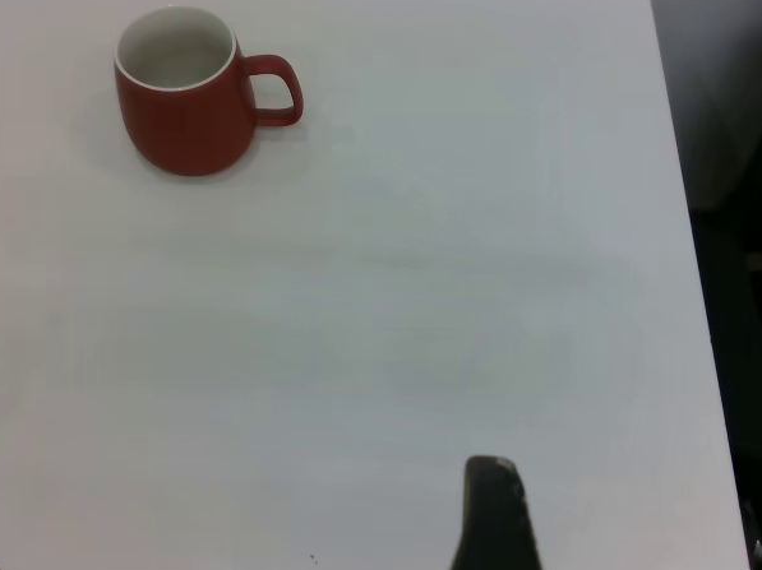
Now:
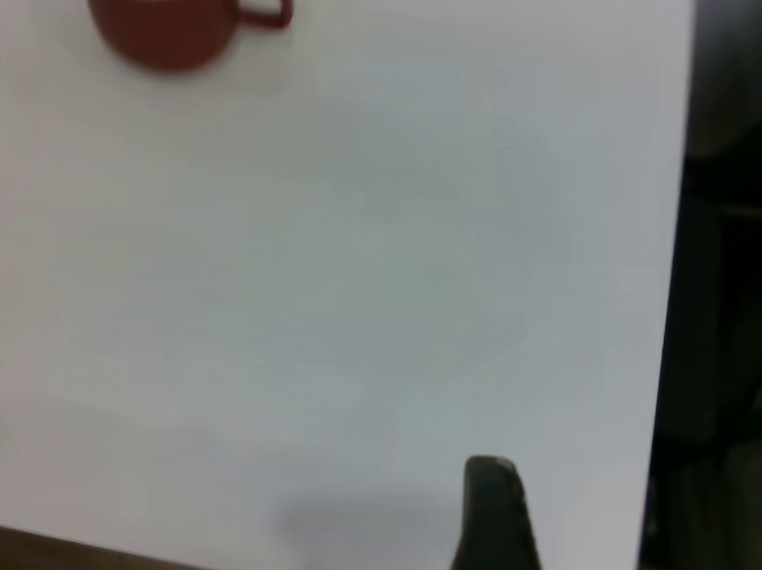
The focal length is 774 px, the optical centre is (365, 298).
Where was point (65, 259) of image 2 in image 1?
[125, 345]
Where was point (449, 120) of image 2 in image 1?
[457, 176]
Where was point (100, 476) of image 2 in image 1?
[178, 538]
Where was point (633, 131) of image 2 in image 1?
[629, 158]
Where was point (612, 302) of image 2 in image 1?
[649, 305]
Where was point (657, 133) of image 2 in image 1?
[652, 156]
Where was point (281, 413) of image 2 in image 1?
[347, 453]
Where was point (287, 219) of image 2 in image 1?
[324, 280]
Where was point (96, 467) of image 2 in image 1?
[174, 530]
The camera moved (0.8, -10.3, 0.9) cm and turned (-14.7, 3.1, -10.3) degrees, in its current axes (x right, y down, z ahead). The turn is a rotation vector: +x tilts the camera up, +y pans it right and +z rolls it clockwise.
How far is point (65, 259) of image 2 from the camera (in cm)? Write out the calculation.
Match in image 1: (125, 345)
Lens distortion: small
Without the rotation = (125, 345) rotated by (14.7, -3.1, 10.3) degrees = (85, 94)
Shift in y = 94 - 259 = -165 px
Pixels from centre = 94 - 298 = -204 px
Depth = (focal length × move down - pixels from centre × move ahead) / shift = (774 × (-10.3) - (-204) × 0.9) / (-165) = (-7972.2 - (-183.6)) / (-165) = -7788.6 / (-165) = 47.2 cm
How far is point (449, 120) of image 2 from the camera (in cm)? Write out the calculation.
Match in image 1: (457, 176)
Lens distortion: small
Without the rotation = (457, 176) rotated by (14.7, -3.1, 10.3) degrees = (460, -22)
Shift in y = -22 - 120 = -142 px
Pixels from centre = -22 - 298 = -320 px
Depth = (focal length × move down - pixels from centre × move ahead) / shift = (774 × (-10.3) - (-320) × 0.9) / (-142) = (-7972.2 - (-288)) / (-142) = -7684.2 / (-142) = 54.1 cm
